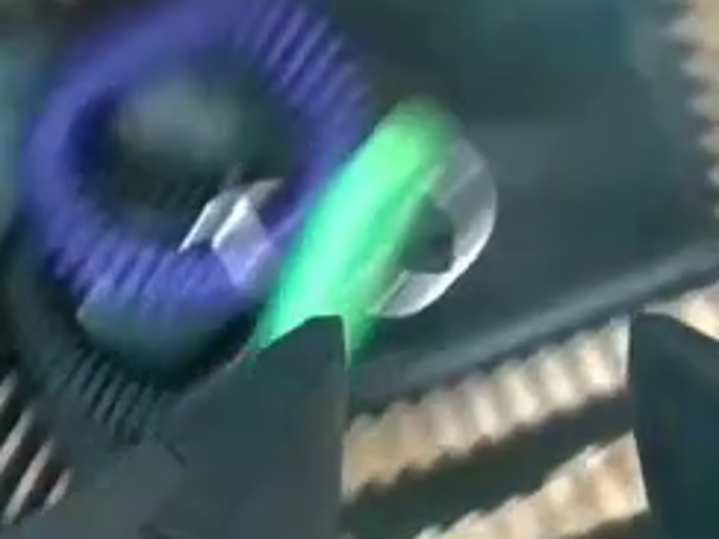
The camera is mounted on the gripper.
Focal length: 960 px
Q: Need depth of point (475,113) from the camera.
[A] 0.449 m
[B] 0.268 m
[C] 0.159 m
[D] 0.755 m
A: C
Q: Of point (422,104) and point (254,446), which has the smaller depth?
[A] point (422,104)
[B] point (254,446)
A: B
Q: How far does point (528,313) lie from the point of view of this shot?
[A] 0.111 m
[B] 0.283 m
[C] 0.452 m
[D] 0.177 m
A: D
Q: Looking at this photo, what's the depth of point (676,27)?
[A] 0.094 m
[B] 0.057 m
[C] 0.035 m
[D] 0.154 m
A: D
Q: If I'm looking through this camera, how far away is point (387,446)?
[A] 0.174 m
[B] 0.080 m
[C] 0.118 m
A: A
